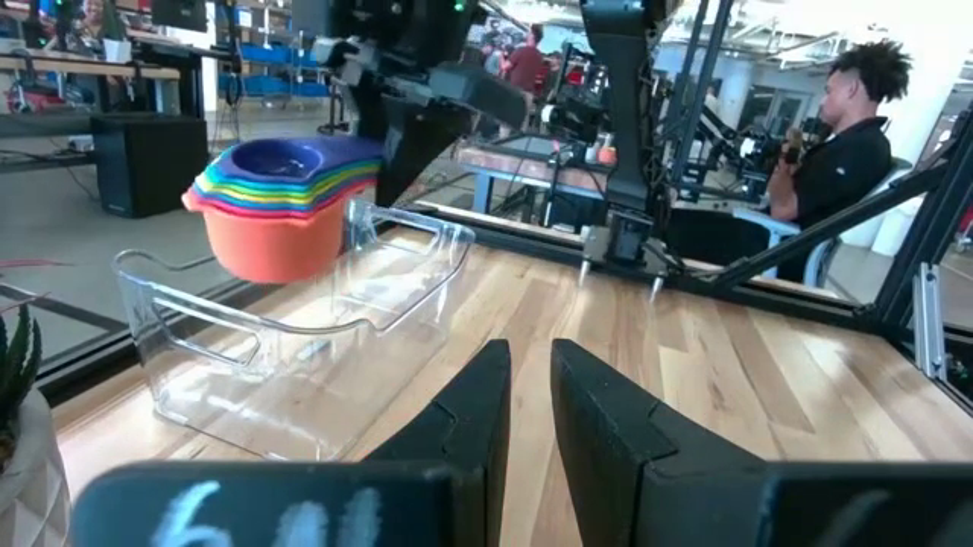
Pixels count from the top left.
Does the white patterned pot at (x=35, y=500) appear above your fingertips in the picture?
No.

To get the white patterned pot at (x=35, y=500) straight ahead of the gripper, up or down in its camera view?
Down.

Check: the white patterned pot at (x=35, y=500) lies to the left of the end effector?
Yes

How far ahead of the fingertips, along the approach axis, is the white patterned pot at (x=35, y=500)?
Approximately 1.1 cm.

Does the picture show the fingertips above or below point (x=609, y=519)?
Above.

